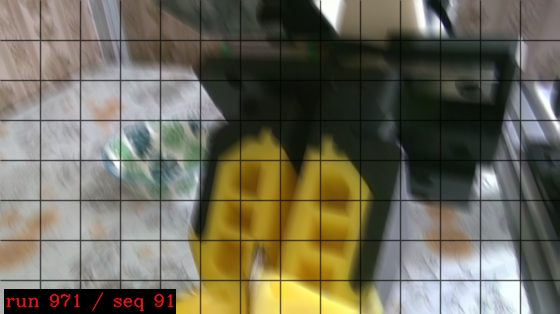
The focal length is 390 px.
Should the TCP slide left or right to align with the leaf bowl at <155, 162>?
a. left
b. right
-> a.
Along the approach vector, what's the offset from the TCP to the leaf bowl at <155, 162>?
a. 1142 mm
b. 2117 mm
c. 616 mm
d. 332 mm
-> d.
